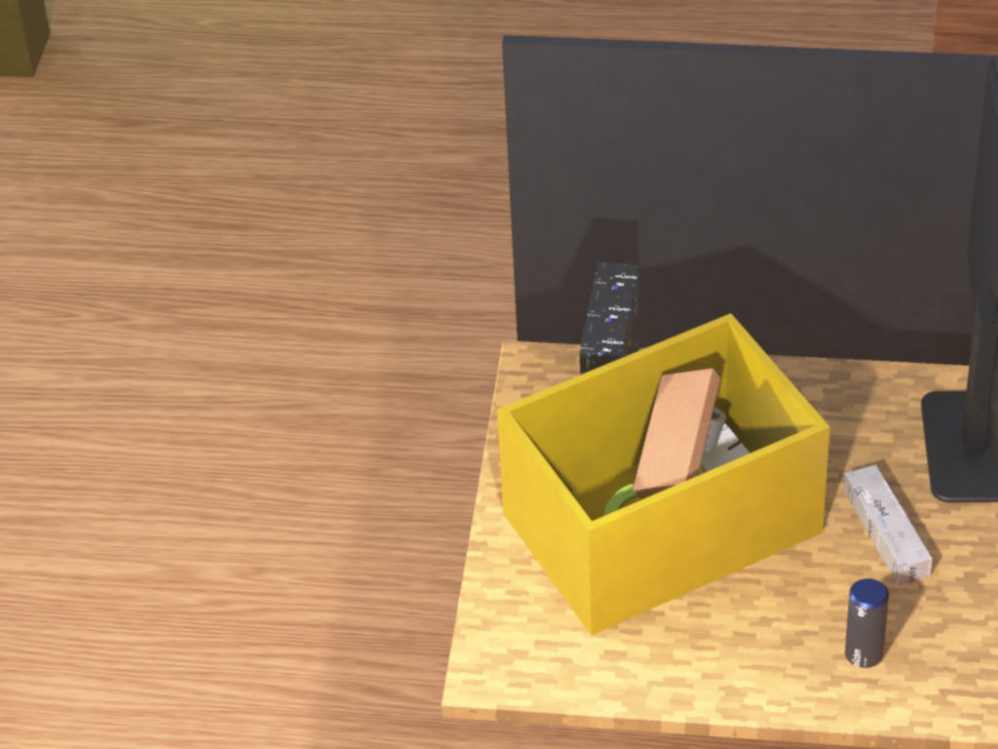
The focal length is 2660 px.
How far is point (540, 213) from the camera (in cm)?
421.3
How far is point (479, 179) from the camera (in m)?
5.788
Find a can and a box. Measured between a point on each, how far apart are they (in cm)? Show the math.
Can: at (866, 622), depth ≈ 356.8 cm
Box: at (676, 431), depth ≈ 370.7 cm
Gap in the image plane ≈ 35.2 cm
Depth gap = 370.7 − 356.8 = 13.9 cm
Distance = √(gap in the image plane² + depth gap²) = √(35.2² + 13.9²) = 37.8 cm
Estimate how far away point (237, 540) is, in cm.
508.0
